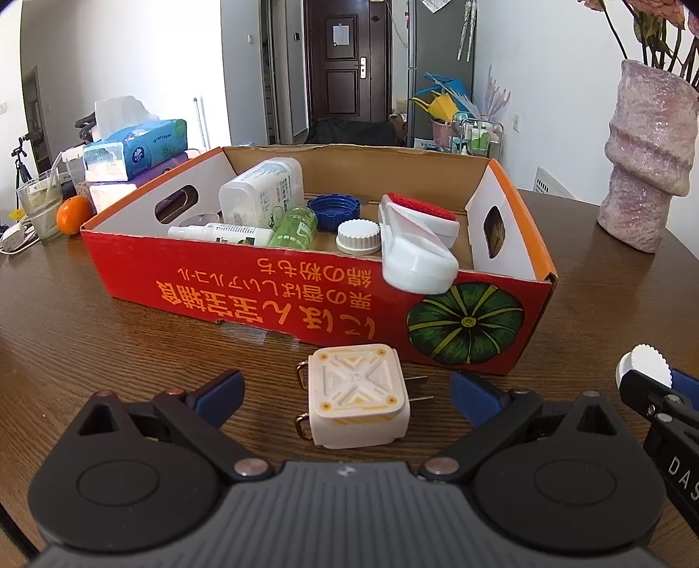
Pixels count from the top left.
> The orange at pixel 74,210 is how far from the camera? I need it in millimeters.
I'd say 338 mm.
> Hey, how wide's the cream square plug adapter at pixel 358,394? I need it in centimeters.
About 4.2 cm across.
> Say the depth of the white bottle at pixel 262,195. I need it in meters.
The white bottle at pixel 262,195 sits about 0.261 m away.
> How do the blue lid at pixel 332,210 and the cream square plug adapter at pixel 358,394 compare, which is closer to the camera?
The cream square plug adapter, I think.
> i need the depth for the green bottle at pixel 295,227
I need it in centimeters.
About 25.0 cm from the camera.
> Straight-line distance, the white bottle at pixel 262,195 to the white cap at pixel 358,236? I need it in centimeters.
roughly 8.8 cm
